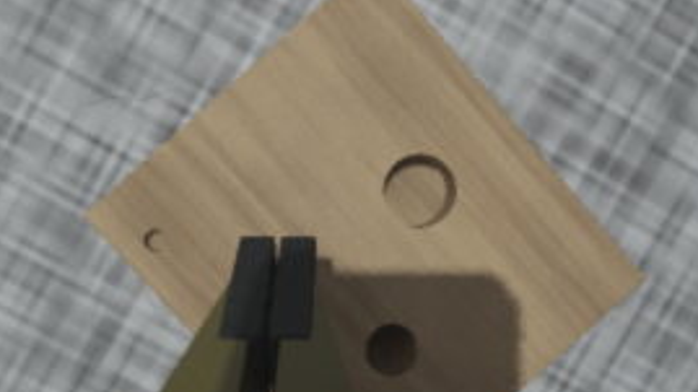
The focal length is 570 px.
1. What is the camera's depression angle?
84 degrees
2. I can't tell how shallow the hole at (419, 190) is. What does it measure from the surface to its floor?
0.009 m
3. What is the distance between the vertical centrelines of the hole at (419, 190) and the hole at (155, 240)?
0.062 m
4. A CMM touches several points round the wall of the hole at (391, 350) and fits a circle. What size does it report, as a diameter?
0.013 m
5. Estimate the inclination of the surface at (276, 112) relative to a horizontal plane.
0 degrees
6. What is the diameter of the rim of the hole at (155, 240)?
0.005 m
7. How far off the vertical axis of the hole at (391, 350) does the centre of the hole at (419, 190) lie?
0.038 m
